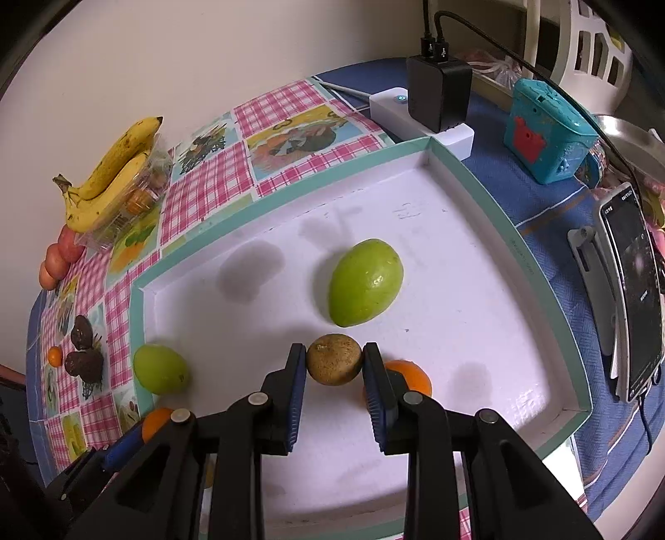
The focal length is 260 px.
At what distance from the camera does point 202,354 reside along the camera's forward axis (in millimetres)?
173

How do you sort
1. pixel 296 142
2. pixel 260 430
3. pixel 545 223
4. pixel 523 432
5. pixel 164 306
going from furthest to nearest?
1. pixel 296 142
2. pixel 164 306
3. pixel 545 223
4. pixel 523 432
5. pixel 260 430

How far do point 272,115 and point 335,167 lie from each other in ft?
0.670

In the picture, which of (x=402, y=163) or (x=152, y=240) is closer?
(x=402, y=163)

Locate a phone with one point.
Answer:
[632, 291]

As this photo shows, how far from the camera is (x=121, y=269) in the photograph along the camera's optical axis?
0.777ft

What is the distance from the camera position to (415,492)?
42 mm

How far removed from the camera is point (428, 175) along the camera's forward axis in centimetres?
18.5

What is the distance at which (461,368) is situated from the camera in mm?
133

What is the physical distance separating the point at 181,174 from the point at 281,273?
25.1cm

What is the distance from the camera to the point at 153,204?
0.883 ft

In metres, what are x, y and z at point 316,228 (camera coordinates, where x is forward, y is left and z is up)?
(0.189, 0.011, 0.043)

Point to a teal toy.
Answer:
[549, 137]

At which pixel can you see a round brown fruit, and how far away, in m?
(333,359), 0.107 m

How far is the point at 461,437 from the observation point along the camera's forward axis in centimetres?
6.2

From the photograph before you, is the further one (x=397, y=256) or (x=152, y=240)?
(x=152, y=240)

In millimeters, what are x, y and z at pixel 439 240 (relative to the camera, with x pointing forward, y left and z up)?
(164, -75, 31)

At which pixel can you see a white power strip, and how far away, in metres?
(395, 114), 0.199 metres

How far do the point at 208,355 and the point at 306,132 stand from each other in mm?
241

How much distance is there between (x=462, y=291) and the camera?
149 mm

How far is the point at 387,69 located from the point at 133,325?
48.0cm
